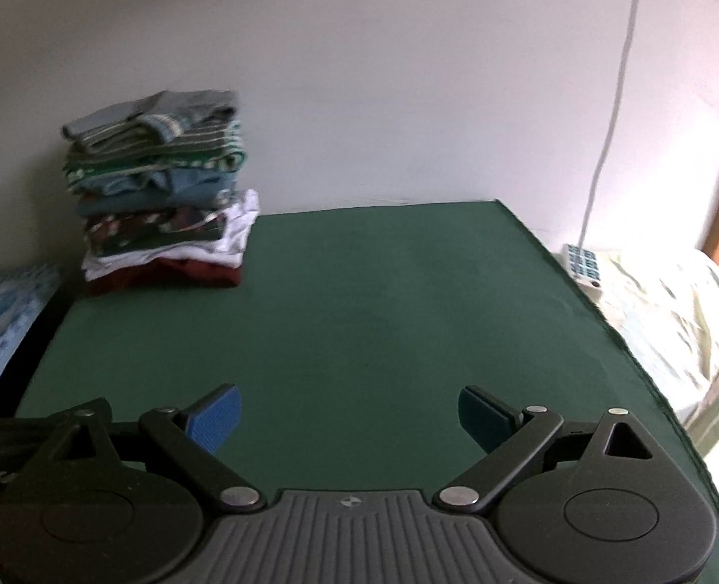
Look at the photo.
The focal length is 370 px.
1. Relative to the camera, is pixel x=241, y=8 farther off than pixel x=179, y=360? Return a boolean.
True
2. Say how far pixel x=179, y=360 is from pixel x=226, y=175. (in centimeters) Leave out the unit.
22.5
3. Tell me how far it is between pixel x=473, y=415 and pixel x=241, y=8. (in centimeters) Leave out the unit.
61.6
4. quick check: pixel x=226, y=175 or pixel x=94, y=382 closer to cam?
pixel x=94, y=382
5. How far away does pixel x=528, y=117 sit from the point where this was shot in centimeters? Leave out the unit.
60.9
6. Please report the distance between the lens and pixel x=80, y=147. (in centimeters) Leave out the unit.
35.5
7. What's the depth to pixel x=473, y=415 in centimeters? Leave out the unit.
11.8
